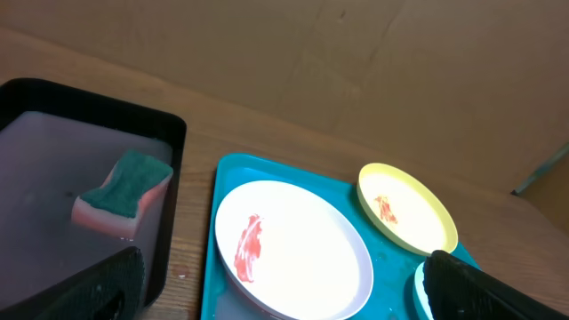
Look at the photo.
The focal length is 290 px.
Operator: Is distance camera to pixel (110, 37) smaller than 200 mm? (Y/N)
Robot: N
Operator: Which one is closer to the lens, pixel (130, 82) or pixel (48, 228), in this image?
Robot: pixel (48, 228)
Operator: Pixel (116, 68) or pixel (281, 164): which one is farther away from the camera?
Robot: pixel (116, 68)
